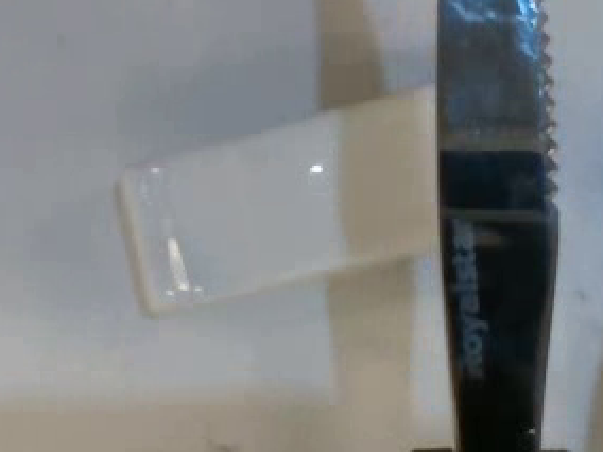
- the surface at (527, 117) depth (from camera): 15.8 cm
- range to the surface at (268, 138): 24.9 cm
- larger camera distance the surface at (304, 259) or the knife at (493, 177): the surface at (304, 259)
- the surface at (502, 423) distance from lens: 16.6 cm
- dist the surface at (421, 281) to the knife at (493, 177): 10.2 cm
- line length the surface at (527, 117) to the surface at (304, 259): 9.4 cm
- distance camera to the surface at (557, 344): 25.5 cm
